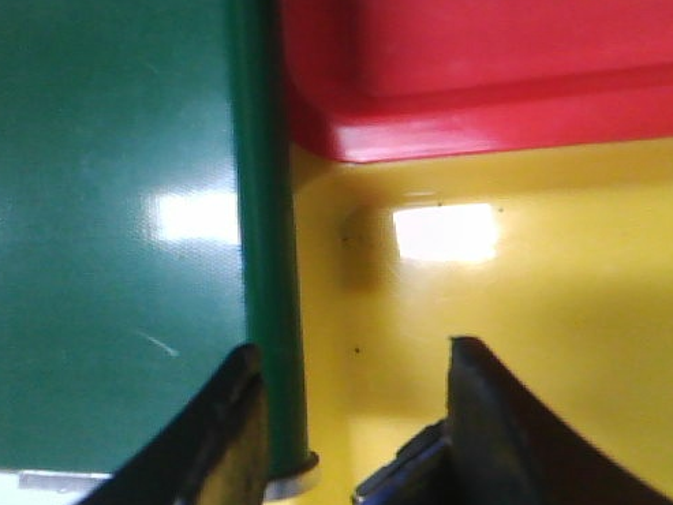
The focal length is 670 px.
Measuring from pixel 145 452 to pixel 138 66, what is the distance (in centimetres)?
11.8

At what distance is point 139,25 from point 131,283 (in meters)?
0.067

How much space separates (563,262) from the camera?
0.208 meters

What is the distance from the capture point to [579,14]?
201 mm

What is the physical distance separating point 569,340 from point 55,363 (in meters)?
0.149

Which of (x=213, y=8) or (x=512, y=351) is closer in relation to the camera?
(x=213, y=8)

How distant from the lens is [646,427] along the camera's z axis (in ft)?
0.670

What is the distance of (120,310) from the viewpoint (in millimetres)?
179

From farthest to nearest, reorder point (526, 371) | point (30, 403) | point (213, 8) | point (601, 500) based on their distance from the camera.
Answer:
point (526, 371), point (30, 403), point (213, 8), point (601, 500)

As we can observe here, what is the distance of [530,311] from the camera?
8.36 inches

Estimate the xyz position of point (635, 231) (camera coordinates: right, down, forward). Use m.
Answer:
(0.090, -0.006, 0.201)

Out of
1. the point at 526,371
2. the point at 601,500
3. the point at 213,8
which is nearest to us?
the point at 601,500

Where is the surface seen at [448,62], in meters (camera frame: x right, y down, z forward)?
(0.036, -0.061, 0.212)

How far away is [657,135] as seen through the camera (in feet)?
0.558

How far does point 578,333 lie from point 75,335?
14.6cm

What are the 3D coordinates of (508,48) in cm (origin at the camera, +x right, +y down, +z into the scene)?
(5.4, -6.4, 20.7)

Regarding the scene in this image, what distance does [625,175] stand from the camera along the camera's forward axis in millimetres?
193

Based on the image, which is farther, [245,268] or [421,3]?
[421,3]

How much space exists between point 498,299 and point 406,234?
3.6cm

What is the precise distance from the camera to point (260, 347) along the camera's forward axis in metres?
0.169

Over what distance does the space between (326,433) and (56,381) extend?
86 mm

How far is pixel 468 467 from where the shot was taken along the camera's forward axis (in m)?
0.106

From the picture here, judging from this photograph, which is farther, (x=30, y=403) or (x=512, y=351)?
(x=512, y=351)
